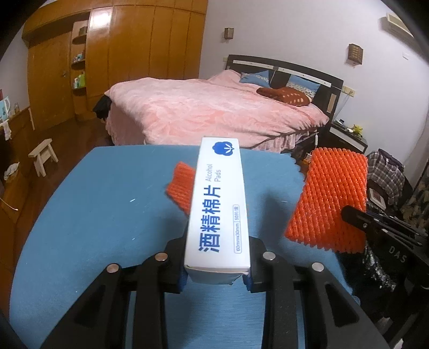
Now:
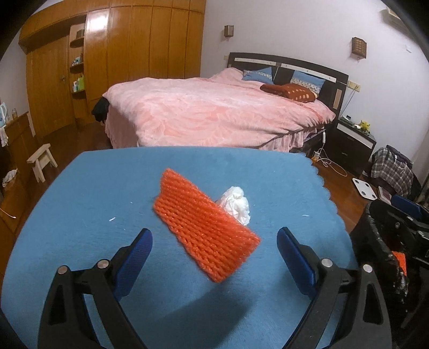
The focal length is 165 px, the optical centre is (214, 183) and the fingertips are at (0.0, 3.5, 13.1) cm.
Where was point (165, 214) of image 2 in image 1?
[176, 195]
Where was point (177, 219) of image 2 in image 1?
[186, 198]
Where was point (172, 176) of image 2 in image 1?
[183, 167]
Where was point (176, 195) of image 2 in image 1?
[186, 181]
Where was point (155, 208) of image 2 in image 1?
[168, 192]
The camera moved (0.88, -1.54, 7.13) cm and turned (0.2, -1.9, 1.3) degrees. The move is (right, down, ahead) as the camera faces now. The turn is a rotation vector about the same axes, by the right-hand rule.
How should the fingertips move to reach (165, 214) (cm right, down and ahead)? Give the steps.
Match in image 1: (176, 195)
Lens distortion: small
Corrected for the turn = (176, 195) rotated by (-0.2, 1.9, -1.3) degrees = (182, 196)
Shift in y = 196 - 214 = -18 px
Pixels from centre = 196 - 183 = 13 px
Depth = (focal length * move down - pixels from centre * move ahead) / shift = (165 * (-1.54) - 13 * 7.13) / (-18) = (-254.1 - 92.69) / (-18) = -346.79 / (-18) = 19.3 cm
Right of the camera ~ -6.0 cm
Down from the camera ~ 3.8 cm
From the fingertips = (right, down, depth) - fingertips = (-6.0, 3.8, 19.3) - (0.0, 3.5, 13.1) = (-6.0, 0.3, 6.2) cm
Between the fingers? no
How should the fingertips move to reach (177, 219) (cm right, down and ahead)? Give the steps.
Match in image 1: (186, 198)
Lens distortion: small
Corrected for the turn = (186, 198) rotated by (-0.2, 1.9, -1.3) degrees = (192, 199)
Shift in y = 199 - 219 = -20 px
Pixels from centre = 199 - 183 = 16 px
Depth = (focal length * move down - pixels from centre * move ahead) / shift = (165 * (-1.54) - 16 * 7.13) / (-20) = (-254.1 - 114.08) / (-20) = -368.18 / (-20) = 18.4 cm
Right of the camera ~ -4.3 cm
Down from the camera ~ 4.2 cm
From the fingertips = (right, down, depth) - fingertips = (-4.3, 4.2, 18.4) - (0.0, 3.5, 13.1) = (-4.3, 0.7, 5.3) cm
Between the fingers? no
